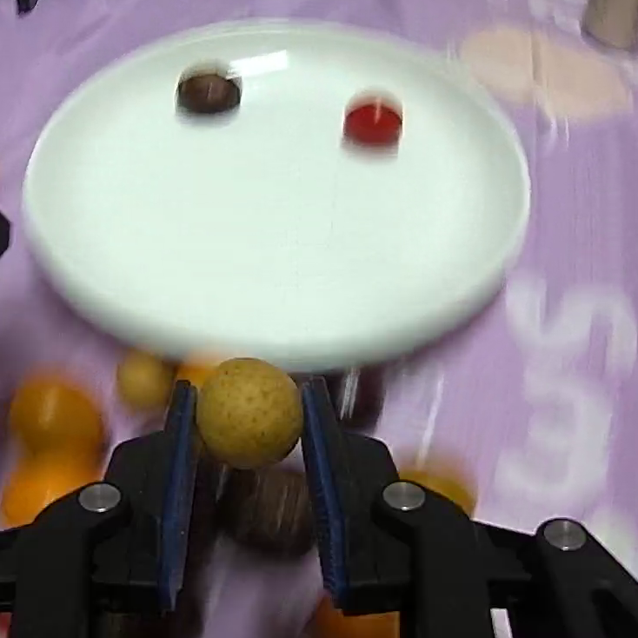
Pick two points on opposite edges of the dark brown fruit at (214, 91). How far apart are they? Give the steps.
Physical size ≈ 3.9 cm
Opposite edges: (176, 91), (240, 91)
Apparent size = 240 − 176 = 64 px
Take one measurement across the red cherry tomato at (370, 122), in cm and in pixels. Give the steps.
Physical size ≈ 3.2 cm
Opposite edges: (344, 122), (402, 122)
Apparent size = 402 − 344 = 58 px
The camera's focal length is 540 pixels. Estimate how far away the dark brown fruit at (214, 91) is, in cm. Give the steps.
Depth = focal length × physical size ÷ apparent size = 540 × 3.9 ÷ 64 = 32.9 cm
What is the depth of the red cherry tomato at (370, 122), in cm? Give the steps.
Depth = focal length × physical size ÷ apparent size = 540 × 3.2 ÷ 58 = 29.8 cm
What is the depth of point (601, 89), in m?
0.353
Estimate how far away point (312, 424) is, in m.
0.102
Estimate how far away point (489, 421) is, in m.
0.194
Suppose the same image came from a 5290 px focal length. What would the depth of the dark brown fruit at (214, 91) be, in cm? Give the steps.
Depth = focal length × physical size ÷ apparent size = 5290 × 3.9 ÷ 64 = 322.4 cm
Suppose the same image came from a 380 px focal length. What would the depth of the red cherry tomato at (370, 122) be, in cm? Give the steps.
Depth = focal length × physical size ÷ apparent size = 380 × 3.2 ÷ 58 = 21.0 cm
